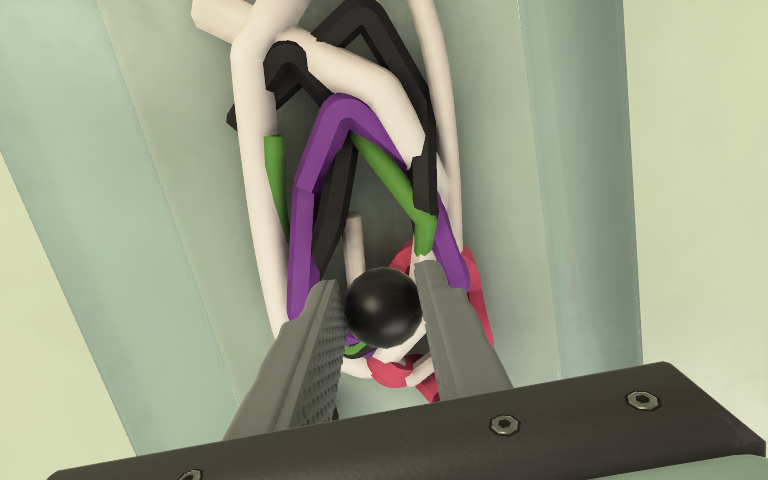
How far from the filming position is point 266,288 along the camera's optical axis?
238 millimetres

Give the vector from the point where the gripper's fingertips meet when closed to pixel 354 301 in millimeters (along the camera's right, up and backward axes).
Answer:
(-11, -1, 12)

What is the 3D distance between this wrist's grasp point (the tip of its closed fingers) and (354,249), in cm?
5.6

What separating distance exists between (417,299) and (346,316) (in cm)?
3.1

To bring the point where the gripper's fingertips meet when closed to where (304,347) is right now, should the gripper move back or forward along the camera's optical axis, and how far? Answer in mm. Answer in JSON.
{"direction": "back", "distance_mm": 58}

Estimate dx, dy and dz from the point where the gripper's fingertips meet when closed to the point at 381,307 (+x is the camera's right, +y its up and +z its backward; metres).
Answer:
(0.001, -0.003, 0.017)

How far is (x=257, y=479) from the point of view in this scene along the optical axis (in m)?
0.063

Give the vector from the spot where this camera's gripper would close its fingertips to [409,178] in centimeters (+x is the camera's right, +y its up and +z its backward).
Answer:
(1.5, 5.7, -4.0)

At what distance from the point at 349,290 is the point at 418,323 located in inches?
1.28

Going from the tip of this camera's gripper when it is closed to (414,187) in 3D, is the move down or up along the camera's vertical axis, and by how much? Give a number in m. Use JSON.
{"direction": "up", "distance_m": 0.052}

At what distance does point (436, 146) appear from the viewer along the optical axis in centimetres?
23.4

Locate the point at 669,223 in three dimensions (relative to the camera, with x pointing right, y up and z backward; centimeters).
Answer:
(18.2, 1.1, -26.6)

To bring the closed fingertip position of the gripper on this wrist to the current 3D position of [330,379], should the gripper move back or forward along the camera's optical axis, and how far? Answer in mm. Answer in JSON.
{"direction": "back", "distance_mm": 51}

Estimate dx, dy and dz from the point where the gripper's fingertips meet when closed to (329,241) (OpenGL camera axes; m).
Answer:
(-0.028, 0.024, -0.040)

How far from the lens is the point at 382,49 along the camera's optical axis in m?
0.208

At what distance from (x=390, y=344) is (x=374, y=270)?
0.032 meters

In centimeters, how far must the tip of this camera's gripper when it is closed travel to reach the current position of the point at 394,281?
1.4

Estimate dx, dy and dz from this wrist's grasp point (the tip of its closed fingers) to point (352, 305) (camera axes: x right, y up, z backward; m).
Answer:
(-0.012, -0.003, 0.011)

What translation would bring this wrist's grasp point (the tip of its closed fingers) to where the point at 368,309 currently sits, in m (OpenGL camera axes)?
(-0.005, -0.003, 0.016)

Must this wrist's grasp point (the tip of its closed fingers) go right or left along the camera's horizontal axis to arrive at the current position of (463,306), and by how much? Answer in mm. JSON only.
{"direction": "right", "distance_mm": 26}
